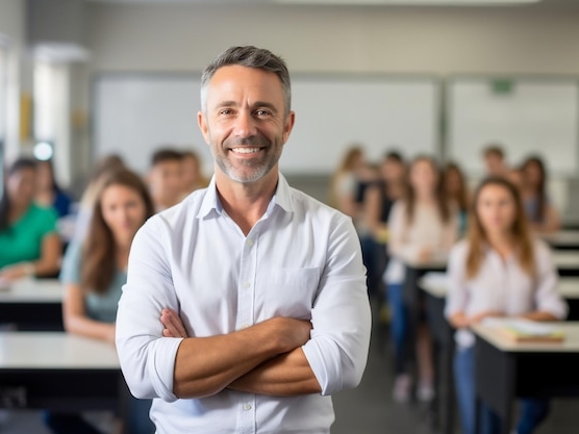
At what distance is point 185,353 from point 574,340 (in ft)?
8.12

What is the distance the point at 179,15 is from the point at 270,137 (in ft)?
32.9

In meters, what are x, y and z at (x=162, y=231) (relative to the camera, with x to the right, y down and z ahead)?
(-0.26, 0.03, 1.84)

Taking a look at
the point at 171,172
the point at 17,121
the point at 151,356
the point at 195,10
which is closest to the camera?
the point at 151,356

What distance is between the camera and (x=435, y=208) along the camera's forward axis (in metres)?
6.53

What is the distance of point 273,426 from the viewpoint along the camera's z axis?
1800mm

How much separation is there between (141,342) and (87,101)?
33.0 ft

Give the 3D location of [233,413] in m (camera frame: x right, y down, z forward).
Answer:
(-0.11, 0.40, 1.82)

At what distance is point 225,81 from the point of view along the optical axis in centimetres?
174

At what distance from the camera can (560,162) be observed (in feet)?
38.6

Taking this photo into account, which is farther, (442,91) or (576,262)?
(442,91)

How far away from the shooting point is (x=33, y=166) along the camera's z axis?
19.2 feet

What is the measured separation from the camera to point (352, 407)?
568 cm

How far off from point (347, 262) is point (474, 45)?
10.4m

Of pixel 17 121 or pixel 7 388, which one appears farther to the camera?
pixel 17 121

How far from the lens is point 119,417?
337cm

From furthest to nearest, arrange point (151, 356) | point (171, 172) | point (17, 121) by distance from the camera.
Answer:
1. point (17, 121)
2. point (171, 172)
3. point (151, 356)

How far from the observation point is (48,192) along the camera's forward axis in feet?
26.7

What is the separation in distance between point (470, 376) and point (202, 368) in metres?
2.76

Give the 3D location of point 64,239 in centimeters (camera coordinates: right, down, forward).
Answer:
(-183, 19, 730)

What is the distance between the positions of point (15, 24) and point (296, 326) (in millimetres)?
8514

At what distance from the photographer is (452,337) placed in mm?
4738
